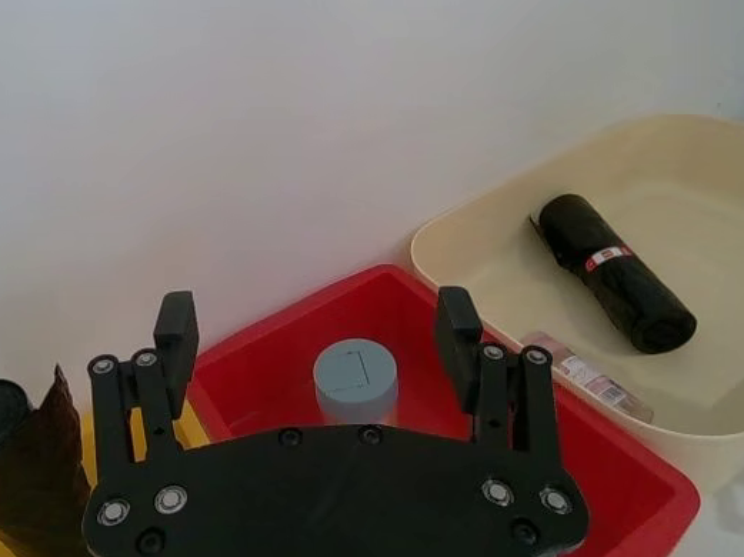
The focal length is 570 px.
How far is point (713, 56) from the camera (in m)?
0.562
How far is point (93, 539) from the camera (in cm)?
9.6
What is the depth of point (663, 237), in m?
0.512
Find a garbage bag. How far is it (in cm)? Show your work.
Pixel: (616, 273)
Edges: (546, 205), (679, 347)
Span in the image = sqrt((679 - 546)^2 + (347 - 205)^2) = 195 px
Physical span: about 16.1 cm
Distance = focal length * physical span / span in the image = 570 * 16.1 / 195 = 47.1 cm
